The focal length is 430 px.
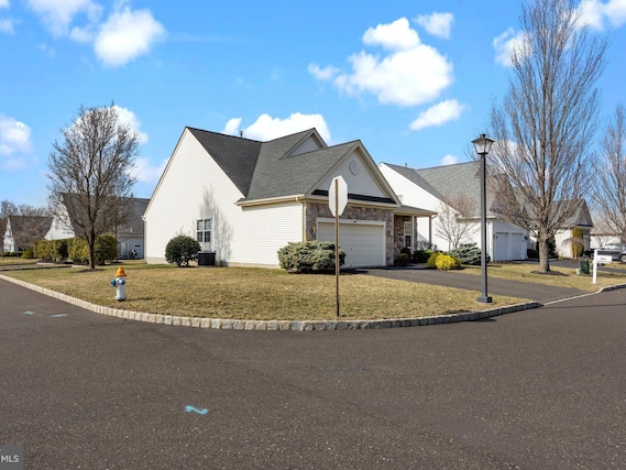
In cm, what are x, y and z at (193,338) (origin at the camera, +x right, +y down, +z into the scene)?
(-204, 175, 723)

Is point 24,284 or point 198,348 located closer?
point 198,348

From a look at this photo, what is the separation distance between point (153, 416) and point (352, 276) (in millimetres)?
13255

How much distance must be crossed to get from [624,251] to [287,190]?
38.5m

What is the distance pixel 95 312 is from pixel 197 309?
263cm

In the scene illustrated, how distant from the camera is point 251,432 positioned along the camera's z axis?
12.0 ft

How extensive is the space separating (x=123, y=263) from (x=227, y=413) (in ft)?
95.0

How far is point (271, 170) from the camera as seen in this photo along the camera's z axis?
23.4 metres

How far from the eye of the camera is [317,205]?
19391 mm

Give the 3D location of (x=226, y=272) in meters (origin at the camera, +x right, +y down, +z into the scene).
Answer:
(-3.75, 1.61, 18.40)

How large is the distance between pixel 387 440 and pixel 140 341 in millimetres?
4820

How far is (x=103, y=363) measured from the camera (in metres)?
5.65

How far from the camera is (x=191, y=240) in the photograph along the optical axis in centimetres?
2356

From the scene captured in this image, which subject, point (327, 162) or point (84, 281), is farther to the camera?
point (327, 162)

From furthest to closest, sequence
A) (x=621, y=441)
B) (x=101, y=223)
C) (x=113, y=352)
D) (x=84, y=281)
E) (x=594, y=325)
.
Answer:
(x=101, y=223) → (x=84, y=281) → (x=594, y=325) → (x=113, y=352) → (x=621, y=441)

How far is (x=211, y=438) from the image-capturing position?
3504 millimetres

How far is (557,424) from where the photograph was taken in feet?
13.0

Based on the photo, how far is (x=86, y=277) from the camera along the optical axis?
17.2 meters

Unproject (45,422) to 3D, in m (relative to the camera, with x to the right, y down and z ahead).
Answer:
(-2.38, 1.67, 3.76)

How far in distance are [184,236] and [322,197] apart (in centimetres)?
935

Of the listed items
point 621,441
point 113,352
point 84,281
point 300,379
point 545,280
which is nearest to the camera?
point 621,441

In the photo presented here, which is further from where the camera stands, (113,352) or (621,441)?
(113,352)

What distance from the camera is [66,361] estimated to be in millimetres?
5715
